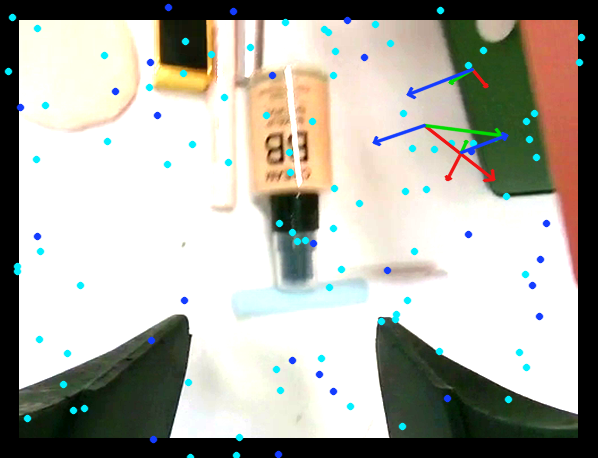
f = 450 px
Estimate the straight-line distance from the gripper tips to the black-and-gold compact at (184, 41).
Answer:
Approx. 0.121 metres.
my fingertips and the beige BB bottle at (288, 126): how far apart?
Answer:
Approx. 0.086 metres.
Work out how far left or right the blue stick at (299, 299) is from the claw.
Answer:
Right by 0.006 metres.
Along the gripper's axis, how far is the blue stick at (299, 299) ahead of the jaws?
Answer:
Approx. 0.047 metres.
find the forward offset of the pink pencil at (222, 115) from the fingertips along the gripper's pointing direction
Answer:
Approx. 0.097 metres.
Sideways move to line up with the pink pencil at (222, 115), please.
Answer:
Left by 0.028 metres.
